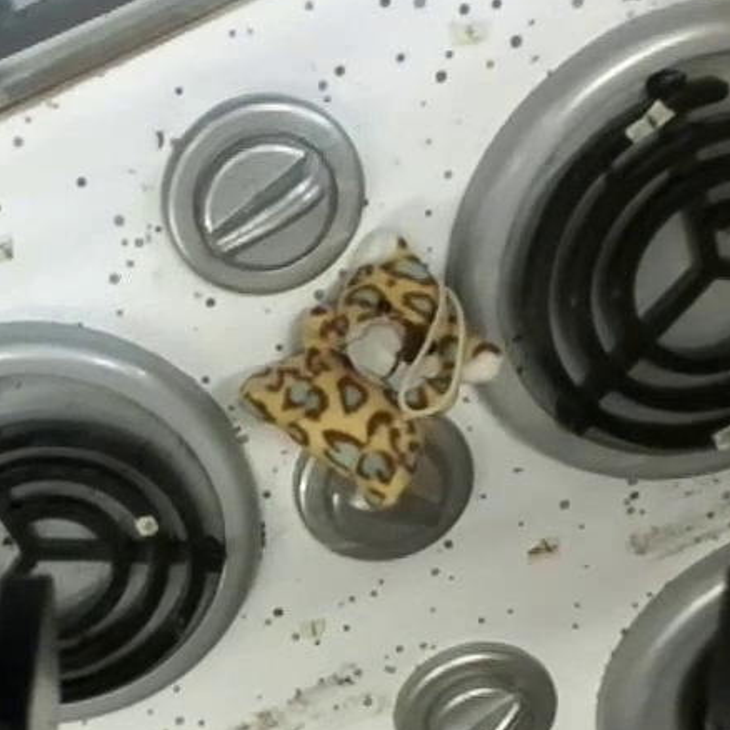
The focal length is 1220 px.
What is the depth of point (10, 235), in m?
0.332
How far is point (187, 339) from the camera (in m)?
0.349
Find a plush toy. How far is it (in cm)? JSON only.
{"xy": [389, 357], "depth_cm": 34.4}
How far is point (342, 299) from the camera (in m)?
0.341
